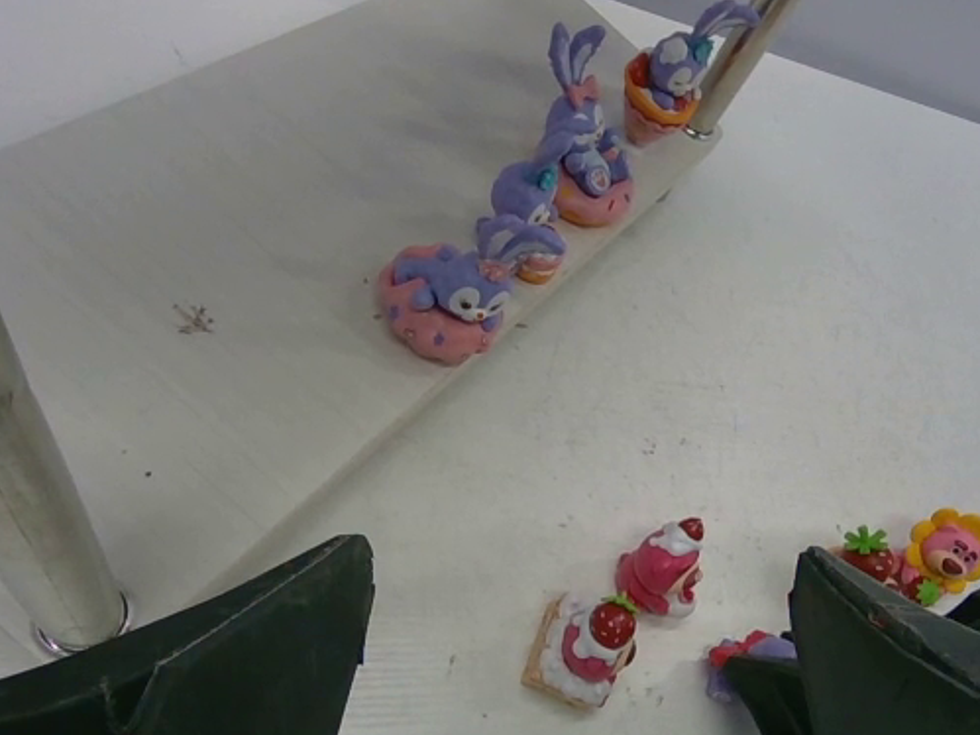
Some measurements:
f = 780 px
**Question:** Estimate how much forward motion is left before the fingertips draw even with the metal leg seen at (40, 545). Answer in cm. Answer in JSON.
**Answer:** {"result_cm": 1.7}

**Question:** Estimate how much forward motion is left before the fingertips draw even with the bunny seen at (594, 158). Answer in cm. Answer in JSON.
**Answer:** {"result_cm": 32.6}

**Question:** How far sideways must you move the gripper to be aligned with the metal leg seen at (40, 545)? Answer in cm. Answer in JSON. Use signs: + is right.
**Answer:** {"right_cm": -12.8}

